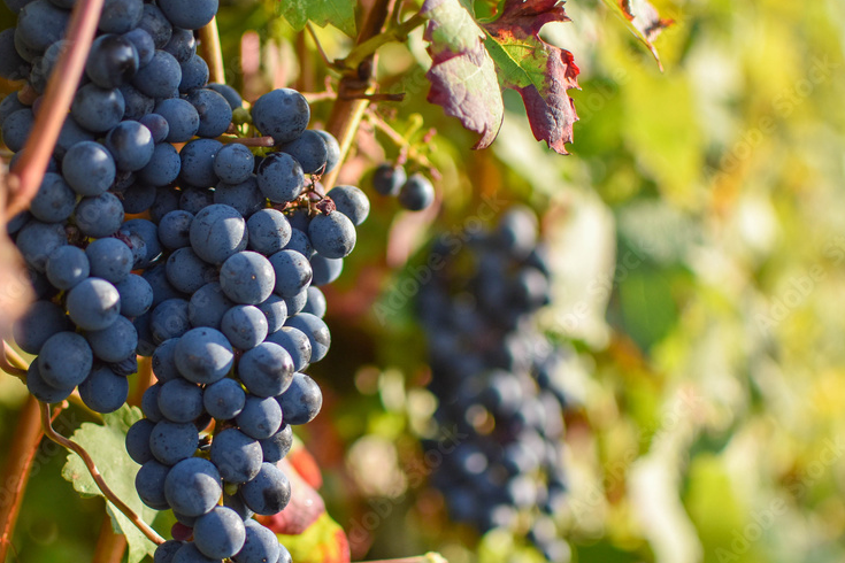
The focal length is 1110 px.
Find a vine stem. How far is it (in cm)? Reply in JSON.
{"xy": [358, 77], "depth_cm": 33.7}
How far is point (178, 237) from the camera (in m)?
0.28
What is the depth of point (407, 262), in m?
0.55
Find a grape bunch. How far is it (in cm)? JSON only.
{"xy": [497, 391], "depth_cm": 52.3}
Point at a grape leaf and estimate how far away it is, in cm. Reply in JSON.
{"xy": [459, 60], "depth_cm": 29.1}
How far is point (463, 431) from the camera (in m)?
0.54
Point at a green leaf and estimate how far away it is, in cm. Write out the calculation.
Location: (113, 475)
Opposite edges: (97, 423), (138, 561)
Apparent size = √((138 − 97)² + (561 − 423)²) = 144 px
True size ≈ 4.1 cm
Distance = focal length × true size ÷ apparent size = 1110 × 4.1 ÷ 144 = 31.6 cm
